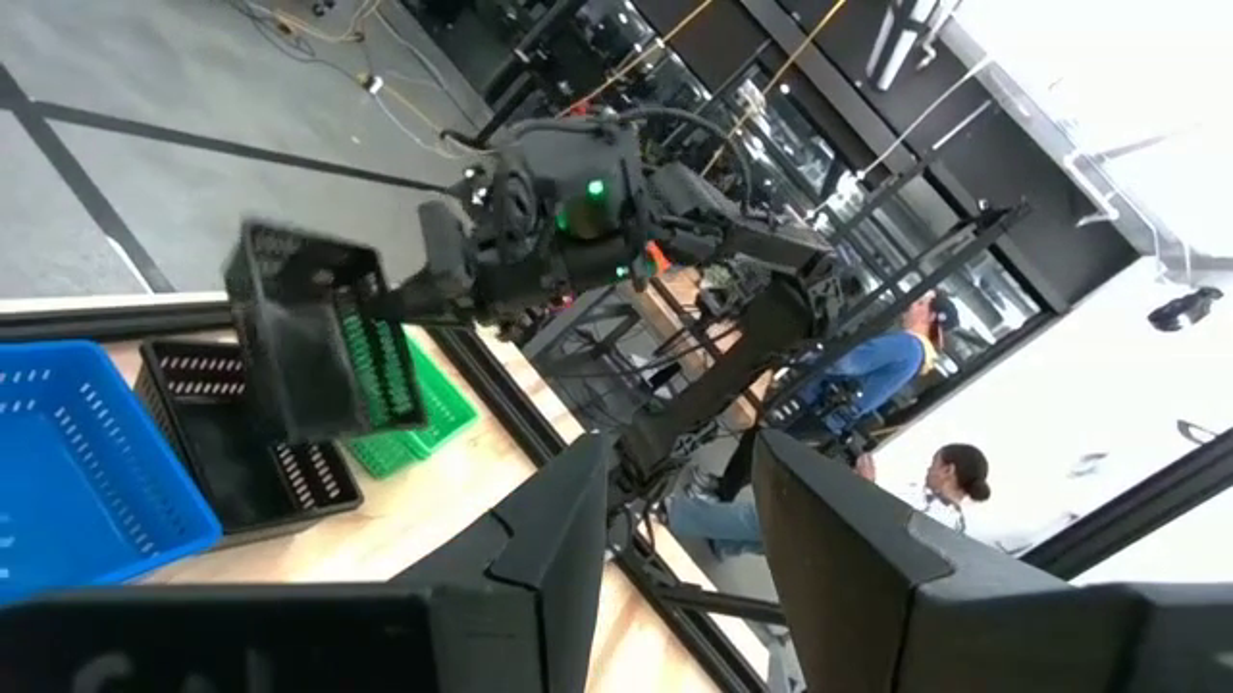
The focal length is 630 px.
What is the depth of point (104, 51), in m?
2.059
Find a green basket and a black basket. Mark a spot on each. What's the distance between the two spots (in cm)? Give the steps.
Green basket: pixel (388, 453), depth ≈ 56.7 cm
Black basket: pixel (276, 484), depth ≈ 48.4 cm
Difference across the image ≈ 5.8 cm
Depth difference = 56.7 - 48.4 = 8.3 cm
Distance = sqrt(difference across the image^2 + depth difference^2) = sqrt(5.8^2 + 8.3^2) = 10.1 cm
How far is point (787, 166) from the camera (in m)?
3.899
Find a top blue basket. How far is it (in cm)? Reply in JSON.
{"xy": [104, 511], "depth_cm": 37.0}
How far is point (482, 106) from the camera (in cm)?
460.5
